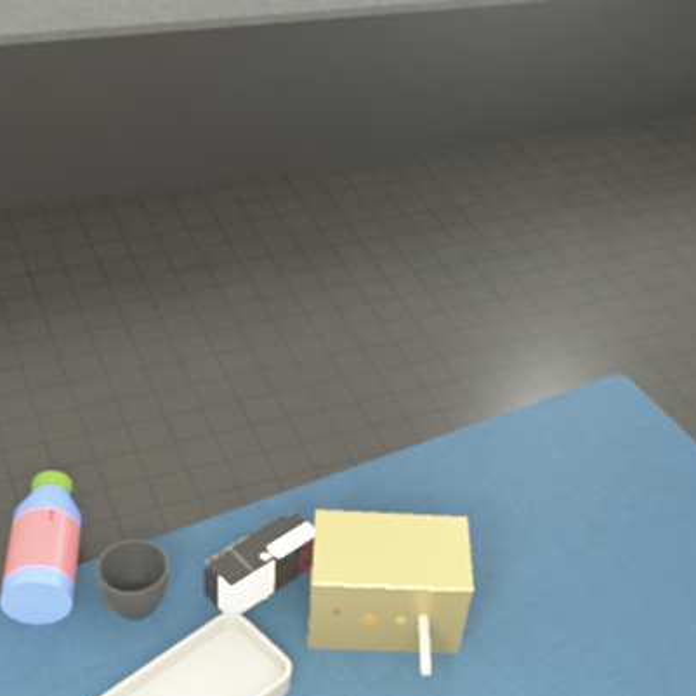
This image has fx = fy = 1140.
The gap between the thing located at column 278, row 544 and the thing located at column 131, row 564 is 25 millimeters.
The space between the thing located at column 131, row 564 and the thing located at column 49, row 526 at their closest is 18 millimeters.
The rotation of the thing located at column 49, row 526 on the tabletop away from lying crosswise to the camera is 85°.
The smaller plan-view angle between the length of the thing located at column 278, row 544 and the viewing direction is 45°.
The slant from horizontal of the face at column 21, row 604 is 90°.
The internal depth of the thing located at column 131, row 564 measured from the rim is 39 millimeters.
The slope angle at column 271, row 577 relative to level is 90°.
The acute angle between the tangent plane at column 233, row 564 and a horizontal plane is 0°.
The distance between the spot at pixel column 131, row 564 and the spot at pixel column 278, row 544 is 112 millimeters.
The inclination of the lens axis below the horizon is 40°.
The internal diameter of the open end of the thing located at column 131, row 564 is 47 millimeters.
